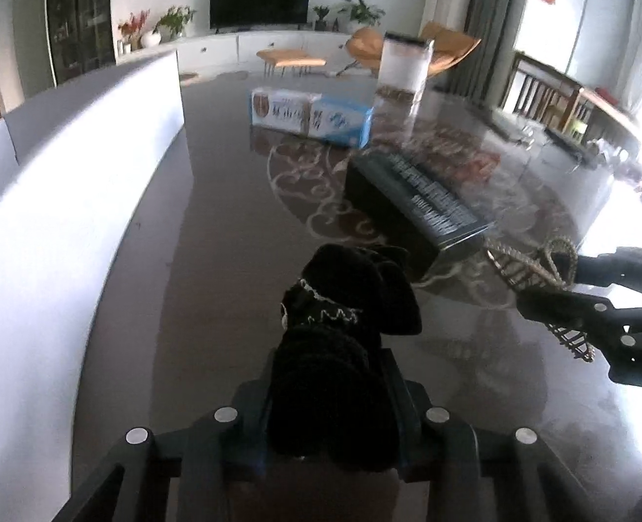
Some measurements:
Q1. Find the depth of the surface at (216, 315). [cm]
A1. Around 16.1 centimeters.

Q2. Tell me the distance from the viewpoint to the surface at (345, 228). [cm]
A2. Around 21.5 centimeters.

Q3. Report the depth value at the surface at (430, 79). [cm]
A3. Around 184.2 centimeters.

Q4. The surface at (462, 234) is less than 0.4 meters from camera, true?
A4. Yes.

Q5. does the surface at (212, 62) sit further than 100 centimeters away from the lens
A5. Yes.

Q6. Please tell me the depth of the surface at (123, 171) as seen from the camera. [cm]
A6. Around 18.9 centimeters.

